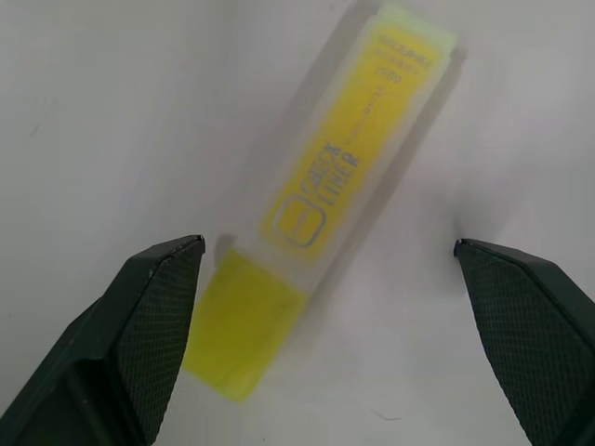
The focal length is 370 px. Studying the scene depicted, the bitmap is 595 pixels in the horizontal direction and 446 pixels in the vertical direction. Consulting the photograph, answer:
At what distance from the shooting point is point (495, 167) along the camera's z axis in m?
0.101

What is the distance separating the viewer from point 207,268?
0.103 metres

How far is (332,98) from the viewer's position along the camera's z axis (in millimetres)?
101

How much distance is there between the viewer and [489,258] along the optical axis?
0.275 ft

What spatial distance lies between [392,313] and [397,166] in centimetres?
4.0

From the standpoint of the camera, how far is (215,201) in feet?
0.340

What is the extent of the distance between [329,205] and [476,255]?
3.8 cm

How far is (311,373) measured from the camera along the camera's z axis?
0.101m

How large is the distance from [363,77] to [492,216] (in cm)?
5.2

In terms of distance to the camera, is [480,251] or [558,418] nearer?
[558,418]

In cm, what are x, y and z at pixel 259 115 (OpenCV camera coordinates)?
(-0.9, -3.0, 10.4)

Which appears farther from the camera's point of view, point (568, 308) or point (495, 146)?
point (495, 146)

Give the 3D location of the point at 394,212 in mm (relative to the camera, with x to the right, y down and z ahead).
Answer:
(28, -3, 101)

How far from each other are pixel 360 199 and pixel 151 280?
0.183 ft

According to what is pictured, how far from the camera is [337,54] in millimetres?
101

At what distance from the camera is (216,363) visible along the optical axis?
9.6 cm

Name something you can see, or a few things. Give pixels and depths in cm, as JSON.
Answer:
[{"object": "chunky yellow highlighter", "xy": [320, 200], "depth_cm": 9.7}]
